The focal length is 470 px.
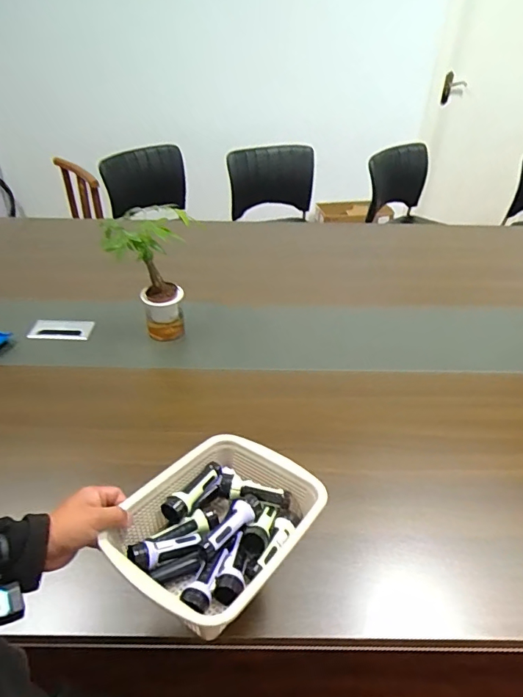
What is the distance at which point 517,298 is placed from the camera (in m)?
1.34

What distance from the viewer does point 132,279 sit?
1.41m

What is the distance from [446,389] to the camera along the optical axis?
101.5 centimetres

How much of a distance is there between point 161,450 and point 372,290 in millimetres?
825

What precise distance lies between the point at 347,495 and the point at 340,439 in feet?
0.41

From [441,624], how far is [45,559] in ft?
1.77

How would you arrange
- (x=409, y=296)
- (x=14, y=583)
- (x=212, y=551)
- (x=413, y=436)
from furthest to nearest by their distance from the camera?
(x=409, y=296) > (x=413, y=436) > (x=212, y=551) > (x=14, y=583)

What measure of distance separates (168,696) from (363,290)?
3.991 feet

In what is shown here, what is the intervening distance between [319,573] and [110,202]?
1765mm

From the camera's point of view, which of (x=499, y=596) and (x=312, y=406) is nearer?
(x=499, y=596)

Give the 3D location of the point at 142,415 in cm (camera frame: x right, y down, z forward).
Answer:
(-24.9, 14.0, 97.2)

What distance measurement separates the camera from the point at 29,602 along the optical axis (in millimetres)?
666

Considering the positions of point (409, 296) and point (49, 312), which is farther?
point (409, 296)

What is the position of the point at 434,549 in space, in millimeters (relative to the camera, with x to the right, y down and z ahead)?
(281, 327, 756)

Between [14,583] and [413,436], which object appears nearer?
[14,583]

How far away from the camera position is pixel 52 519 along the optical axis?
20.34 inches

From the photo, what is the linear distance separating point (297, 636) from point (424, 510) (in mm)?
307

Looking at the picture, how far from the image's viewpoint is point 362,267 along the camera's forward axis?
4.610 feet

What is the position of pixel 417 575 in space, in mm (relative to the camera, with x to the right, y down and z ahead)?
(242, 353, 723)

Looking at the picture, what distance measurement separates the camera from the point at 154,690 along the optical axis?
1195mm

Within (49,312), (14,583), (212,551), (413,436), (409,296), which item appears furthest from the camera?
(409,296)

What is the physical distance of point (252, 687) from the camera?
3.973ft

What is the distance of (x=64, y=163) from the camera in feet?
6.62
